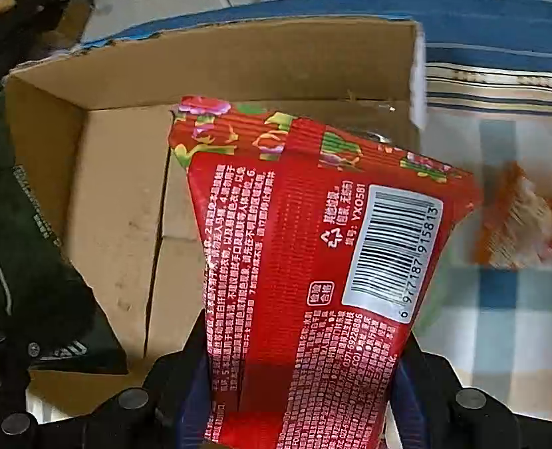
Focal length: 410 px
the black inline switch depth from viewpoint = Not in view
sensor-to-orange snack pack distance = 0.21 meters
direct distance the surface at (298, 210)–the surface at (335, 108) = 0.23 meters
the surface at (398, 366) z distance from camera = 0.09 meters
